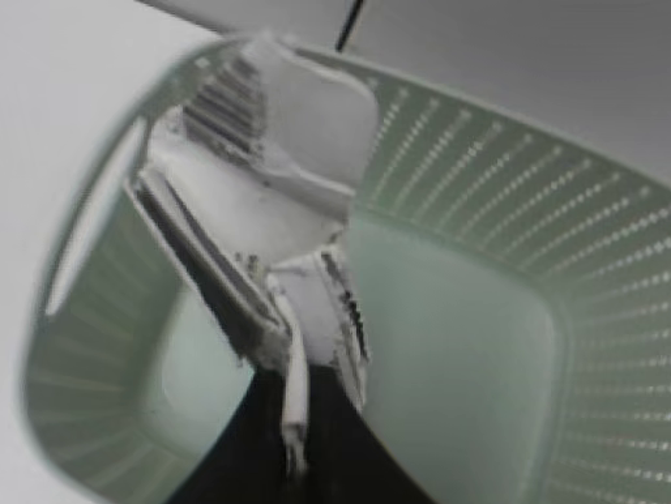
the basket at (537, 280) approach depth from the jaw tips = 127 mm
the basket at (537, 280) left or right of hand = Right
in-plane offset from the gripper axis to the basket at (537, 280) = Right by 96 mm / down by 27 mm
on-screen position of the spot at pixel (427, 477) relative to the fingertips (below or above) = Below
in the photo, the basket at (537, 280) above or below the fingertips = Above
